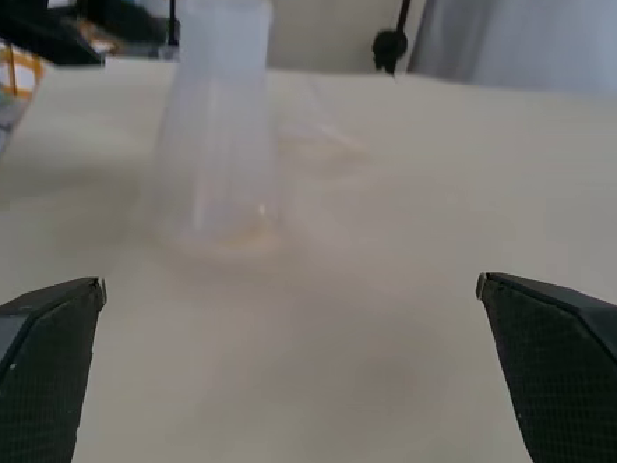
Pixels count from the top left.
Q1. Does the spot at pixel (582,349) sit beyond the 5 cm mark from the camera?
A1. yes

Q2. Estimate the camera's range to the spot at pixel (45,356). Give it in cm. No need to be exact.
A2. 7

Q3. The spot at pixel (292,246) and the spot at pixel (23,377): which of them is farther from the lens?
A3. spot at pixel (292,246)

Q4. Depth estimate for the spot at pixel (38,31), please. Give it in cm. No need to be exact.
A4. 33

